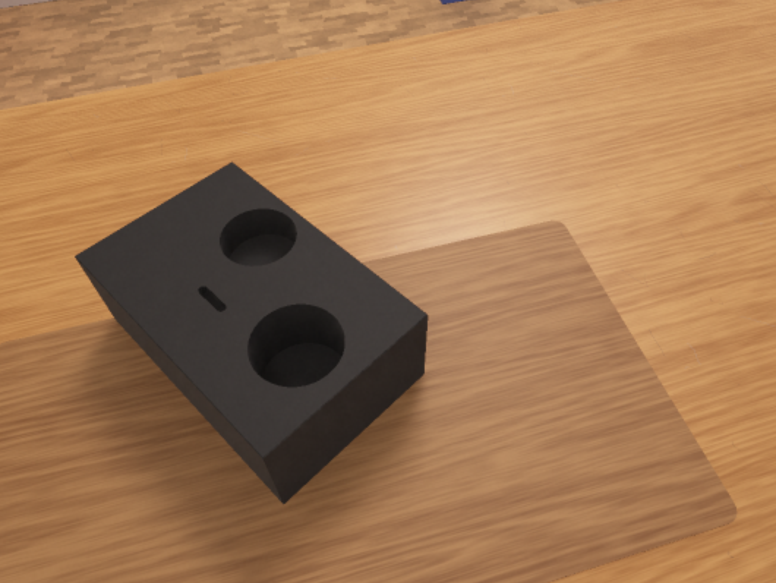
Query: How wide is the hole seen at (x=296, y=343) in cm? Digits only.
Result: 4.4
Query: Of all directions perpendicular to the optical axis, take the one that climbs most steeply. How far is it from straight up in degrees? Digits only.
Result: 53
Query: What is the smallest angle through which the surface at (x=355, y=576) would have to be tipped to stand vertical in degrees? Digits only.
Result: 90
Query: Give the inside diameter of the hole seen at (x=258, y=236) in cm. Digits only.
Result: 4.0
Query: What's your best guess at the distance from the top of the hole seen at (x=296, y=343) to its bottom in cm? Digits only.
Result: 3.5
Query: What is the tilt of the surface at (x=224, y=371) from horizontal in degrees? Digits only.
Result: 0
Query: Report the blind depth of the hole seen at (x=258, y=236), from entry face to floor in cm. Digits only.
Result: 2.1
